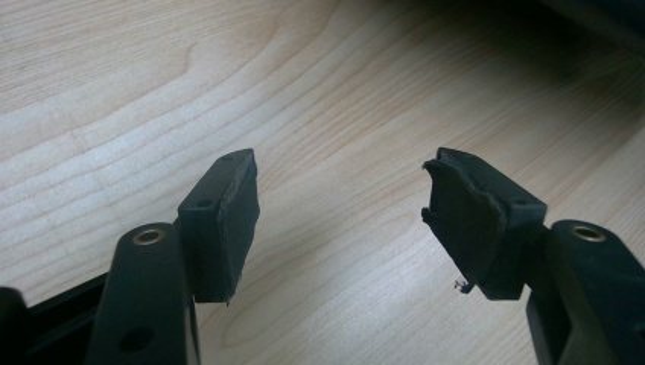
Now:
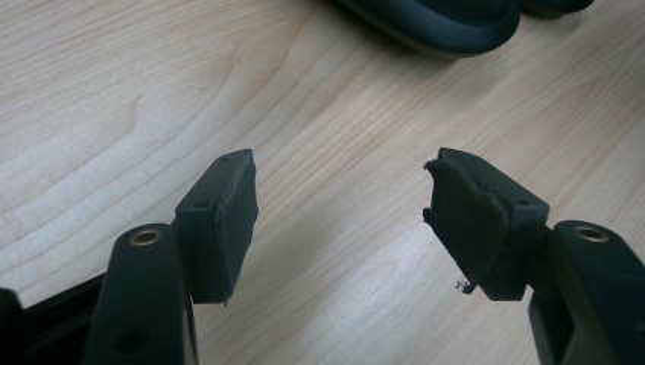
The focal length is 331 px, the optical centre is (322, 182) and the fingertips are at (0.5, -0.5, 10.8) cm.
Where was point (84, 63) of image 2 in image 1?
[148, 10]
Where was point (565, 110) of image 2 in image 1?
[579, 102]
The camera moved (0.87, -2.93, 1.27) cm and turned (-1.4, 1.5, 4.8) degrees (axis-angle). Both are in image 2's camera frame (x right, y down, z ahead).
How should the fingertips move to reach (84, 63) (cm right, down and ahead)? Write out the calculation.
In image 1: (148, 10)
Lens distortion: small
Without the rotation = (148, 10) rotated by (1.4, -1.5, -4.8) degrees = (120, 13)
Shift in y = 13 − 63 = -50 px
Pixels from centre = 13 − 182 = -169 px
Depth = (focal length × move down − pixels from centre × move ahead) / shift = (331 × (-2.93) − (-169) × 1.27) / (-50) = (-969.83 − (-214.63)) / (-50) = -755.2 / (-50) = 15.1 cm
Right of the camera ≈ -11.0 cm
Down from the camera ≈ -5.5 cm
From the fingertips = (right, down, depth) − fingertips = (-11.0, -5.5, 15.1) − (0.5, -0.5, 10.8) = (-11.5, -5.0, 4.3) cm
Would closing now pinch that exact spot? no
